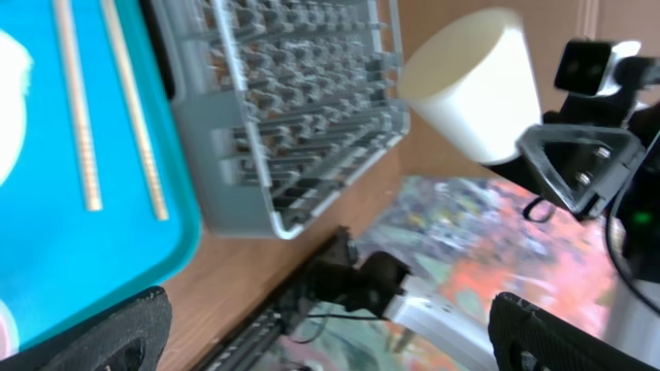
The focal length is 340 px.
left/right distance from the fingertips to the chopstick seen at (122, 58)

left by 191 millimetres

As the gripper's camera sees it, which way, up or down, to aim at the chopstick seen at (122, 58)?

up

